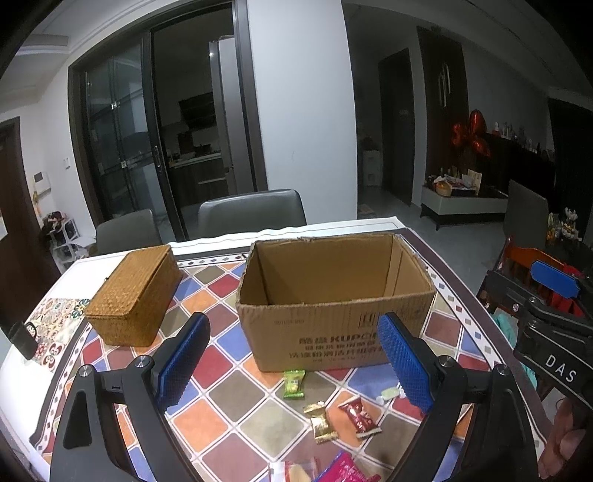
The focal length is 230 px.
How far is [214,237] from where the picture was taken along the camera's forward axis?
0.75m

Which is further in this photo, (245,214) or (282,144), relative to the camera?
(282,144)

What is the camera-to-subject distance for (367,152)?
10.382 feet

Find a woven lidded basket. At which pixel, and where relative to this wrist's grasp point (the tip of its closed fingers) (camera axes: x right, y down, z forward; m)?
(135, 293), offset (-0.305, 0.045, 0.229)

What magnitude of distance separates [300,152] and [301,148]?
0.089ft

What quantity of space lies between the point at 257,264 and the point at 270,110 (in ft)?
3.85

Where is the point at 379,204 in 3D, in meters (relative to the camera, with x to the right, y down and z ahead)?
(1.118, -0.627, 2.788)

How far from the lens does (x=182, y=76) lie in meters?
2.39

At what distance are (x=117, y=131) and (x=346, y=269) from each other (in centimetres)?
187.8

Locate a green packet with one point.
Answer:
[294,384]

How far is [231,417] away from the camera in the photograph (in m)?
0.25

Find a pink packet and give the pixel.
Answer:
(343, 469)

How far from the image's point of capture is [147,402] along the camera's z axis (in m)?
0.05

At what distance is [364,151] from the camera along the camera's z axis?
3202 millimetres

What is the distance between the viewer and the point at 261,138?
1248mm

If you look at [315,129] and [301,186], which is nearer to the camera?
[315,129]

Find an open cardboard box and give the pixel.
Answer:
(335, 300)

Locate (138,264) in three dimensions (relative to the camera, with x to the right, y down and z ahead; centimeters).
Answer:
(-37.2, 3.1, 45.3)

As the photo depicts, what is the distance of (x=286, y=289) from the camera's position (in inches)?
15.90

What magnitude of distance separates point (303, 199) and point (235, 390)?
1.32 meters

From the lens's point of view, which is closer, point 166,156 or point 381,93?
point 166,156
